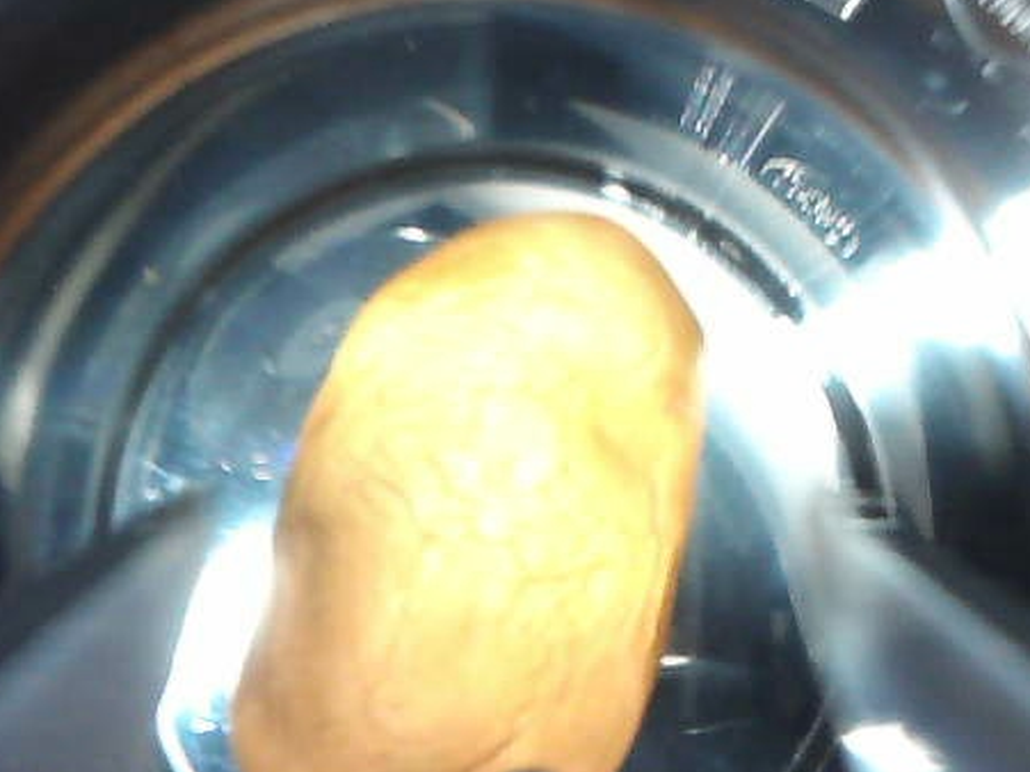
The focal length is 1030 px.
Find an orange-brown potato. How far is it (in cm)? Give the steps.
Location: (496, 476)
Edge pixels: (283, 498), (674, 594)
Apparent size = sqrt((674 - 283)^2 + (594 - 498)^2) = 403 px
Real size: about 4.4 cm
Depth = focal length * real size / apparent size = 1030 * 4.4 / 403 = 11.2 cm
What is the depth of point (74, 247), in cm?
16.5
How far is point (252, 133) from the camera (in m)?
0.173
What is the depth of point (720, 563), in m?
0.173
